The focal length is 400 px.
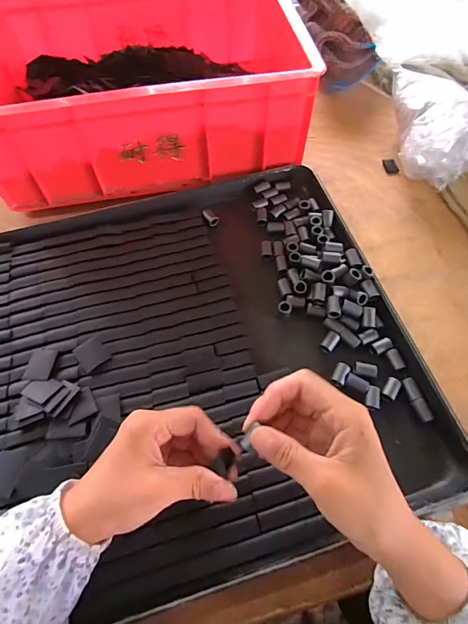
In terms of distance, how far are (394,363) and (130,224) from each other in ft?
1.102

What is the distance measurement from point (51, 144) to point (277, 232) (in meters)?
0.279

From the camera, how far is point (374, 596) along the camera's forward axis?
31.5 cm

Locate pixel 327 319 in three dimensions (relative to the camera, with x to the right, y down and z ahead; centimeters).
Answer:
(9.7, 0.5, 41.8)

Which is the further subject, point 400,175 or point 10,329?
point 400,175

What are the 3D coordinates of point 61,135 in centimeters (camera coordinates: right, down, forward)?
(-19.0, -19.6, 41.4)

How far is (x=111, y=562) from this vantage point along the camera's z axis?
323 mm

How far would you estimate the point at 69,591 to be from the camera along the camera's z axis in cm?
27.7

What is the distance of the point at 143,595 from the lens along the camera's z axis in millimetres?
326

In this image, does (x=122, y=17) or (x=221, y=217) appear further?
(x=122, y=17)

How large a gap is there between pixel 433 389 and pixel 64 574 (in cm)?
32.7

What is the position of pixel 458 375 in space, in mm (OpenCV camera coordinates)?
(225, 61, 412)

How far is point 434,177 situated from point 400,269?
0.492 ft

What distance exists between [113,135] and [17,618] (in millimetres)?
421

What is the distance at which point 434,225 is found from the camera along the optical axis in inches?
19.08

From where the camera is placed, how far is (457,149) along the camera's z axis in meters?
0.457

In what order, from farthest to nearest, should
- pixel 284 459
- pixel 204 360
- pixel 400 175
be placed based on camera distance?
pixel 400 175 > pixel 204 360 > pixel 284 459

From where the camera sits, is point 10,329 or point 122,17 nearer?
point 10,329

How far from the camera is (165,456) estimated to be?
33.6cm

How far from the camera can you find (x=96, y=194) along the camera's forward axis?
0.495 metres

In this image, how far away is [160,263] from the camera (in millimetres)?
455

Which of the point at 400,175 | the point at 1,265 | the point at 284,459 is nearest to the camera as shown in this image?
the point at 284,459

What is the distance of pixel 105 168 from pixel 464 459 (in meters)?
0.475
